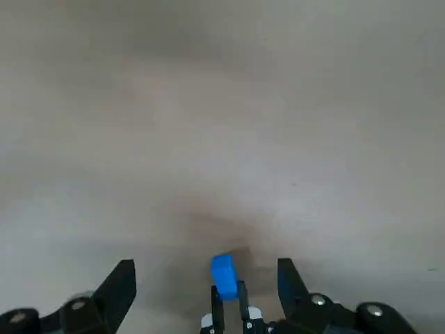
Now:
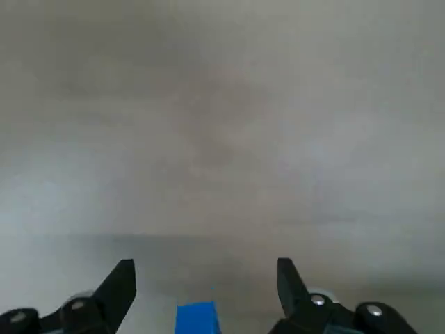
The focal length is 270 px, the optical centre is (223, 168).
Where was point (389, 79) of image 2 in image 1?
[352, 161]
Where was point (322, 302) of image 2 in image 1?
on the gripper
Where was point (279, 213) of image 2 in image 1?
[265, 251]
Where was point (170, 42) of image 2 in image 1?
[197, 122]
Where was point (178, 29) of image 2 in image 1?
[204, 114]
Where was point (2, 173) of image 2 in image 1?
[50, 203]
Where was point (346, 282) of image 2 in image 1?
hidden
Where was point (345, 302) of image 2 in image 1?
hidden
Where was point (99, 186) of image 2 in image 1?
[127, 219]
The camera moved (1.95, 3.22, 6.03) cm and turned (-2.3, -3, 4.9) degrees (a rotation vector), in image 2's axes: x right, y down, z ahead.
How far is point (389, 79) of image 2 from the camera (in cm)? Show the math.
Same point in image 1: (352, 161)
Lens distortion: small
With the camera's turn undone = (352, 161) rotated by (2.3, 3, -4.9) degrees = (369, 138)
Disparity in y = 138 - 79 = 59 px
Pixels from centre = 138 - 168 = -30 px
Depth = (focal length × move down - pixels from centre × move ahead) / disparity = (270 × 3.22 - (-30) × 6.03) / 59 = (869.4 - (-180.9)) / 59 = 1050.3 / 59 = 17.8 cm
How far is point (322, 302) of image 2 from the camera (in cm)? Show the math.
Same point in image 1: it moves with the camera, so can't triangulate
Depth ≈ 9.6 cm
